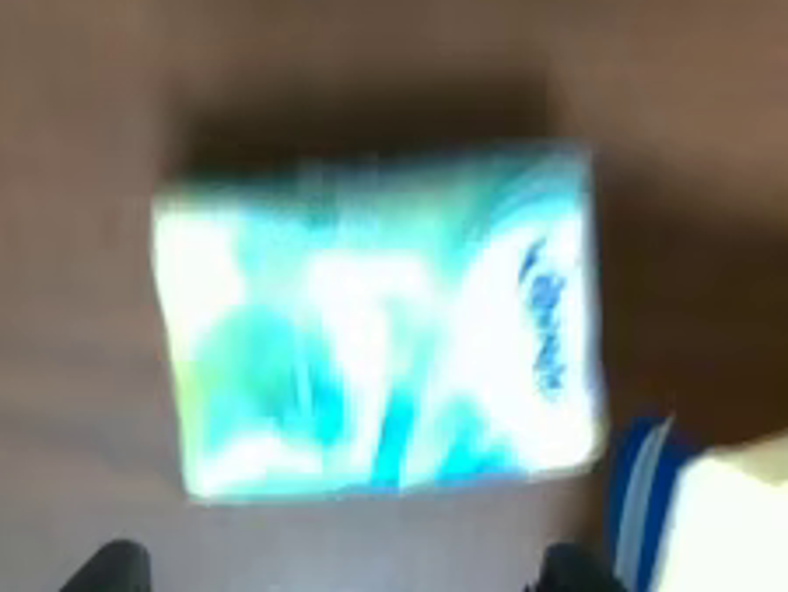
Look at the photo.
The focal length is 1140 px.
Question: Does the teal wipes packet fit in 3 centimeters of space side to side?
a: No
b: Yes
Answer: a: No

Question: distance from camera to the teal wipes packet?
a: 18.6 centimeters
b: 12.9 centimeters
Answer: a: 18.6 centimeters

